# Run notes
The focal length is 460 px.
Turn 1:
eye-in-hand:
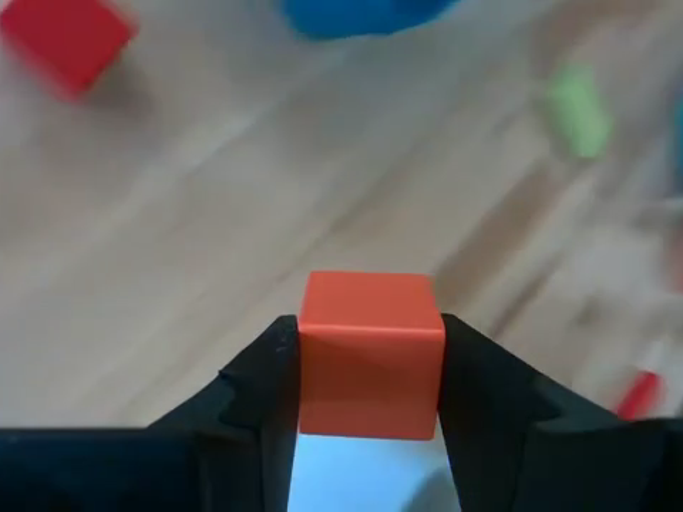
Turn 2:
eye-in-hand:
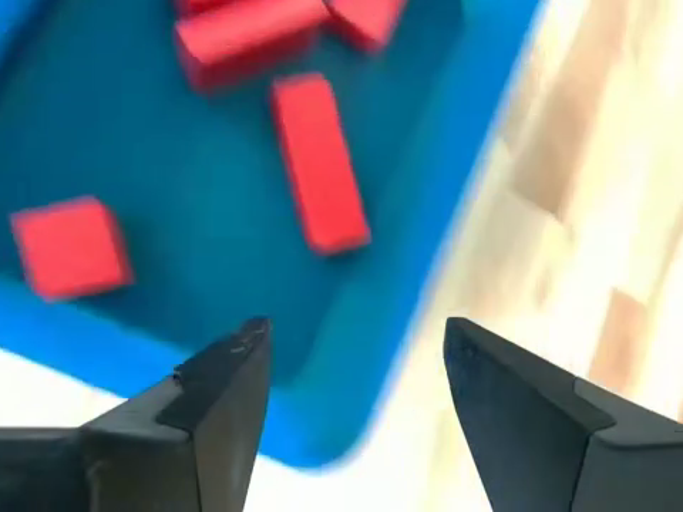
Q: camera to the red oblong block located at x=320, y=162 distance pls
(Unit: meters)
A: Roughly 0.201 m.
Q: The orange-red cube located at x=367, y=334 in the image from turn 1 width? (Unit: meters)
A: 0.028 m, roughly.
